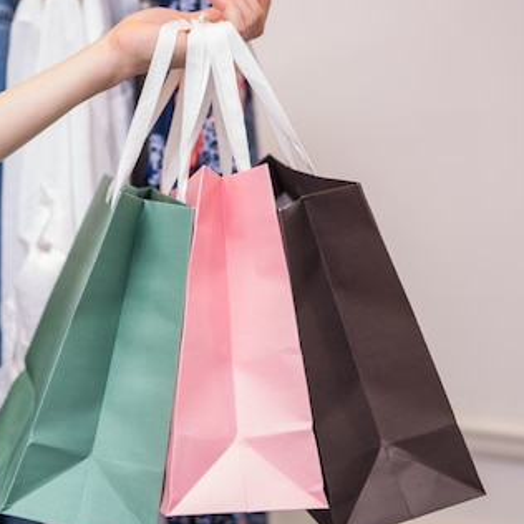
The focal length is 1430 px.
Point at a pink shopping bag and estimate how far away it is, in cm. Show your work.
Pixel: (234, 327)
Edge pixels: (211, 25), (247, 509)
Size in pixels = sqrt((247 - 211)^2 + (509 - 25)^2) = 485 px
Actual size: about 39.2 cm
Distance = focal length * actual size / size in pixels = 1430 * 39.2 / 485 = 115.6 cm
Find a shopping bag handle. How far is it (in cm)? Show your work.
Pixel: (150, 103)
Edge pixels: (113, 203), (179, 20)
Size in pixels = sqrt((179 - 113)^2 + (203 - 20)^2) = 195 px
Actual size: about 16.0 cm
Distance = focal length * actual size / size in pixels = 1430 * 16.0 / 195 = 117.3 cm
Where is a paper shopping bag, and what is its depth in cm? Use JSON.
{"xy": [103, 354], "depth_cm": 118.0}
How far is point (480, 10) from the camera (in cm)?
169.0
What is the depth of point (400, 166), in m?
1.769
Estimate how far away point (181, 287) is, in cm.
115.4
